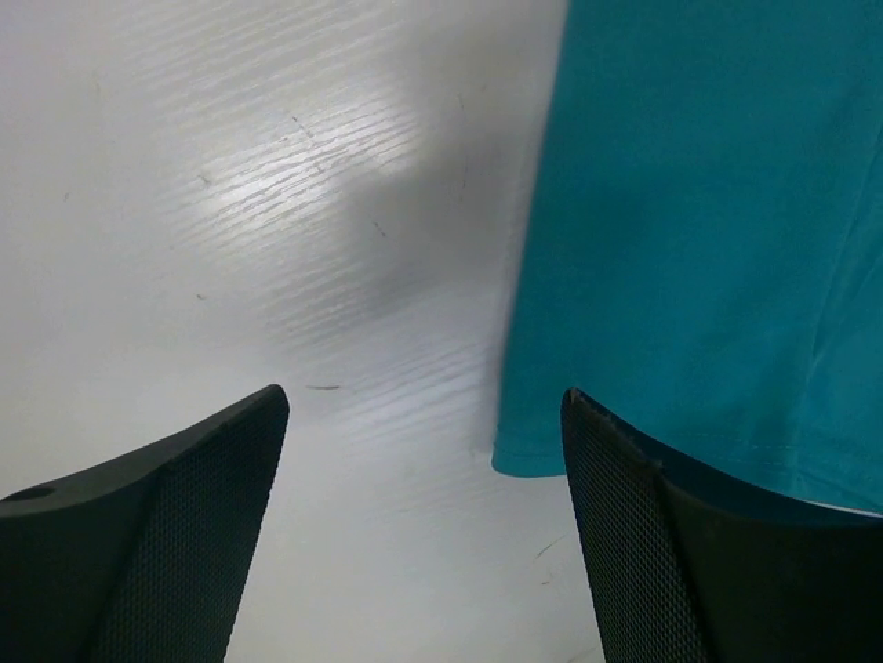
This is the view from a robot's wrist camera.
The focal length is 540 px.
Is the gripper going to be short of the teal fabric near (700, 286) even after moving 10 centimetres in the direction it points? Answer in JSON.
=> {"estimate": false}
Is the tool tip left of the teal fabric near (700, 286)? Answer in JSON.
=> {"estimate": true}
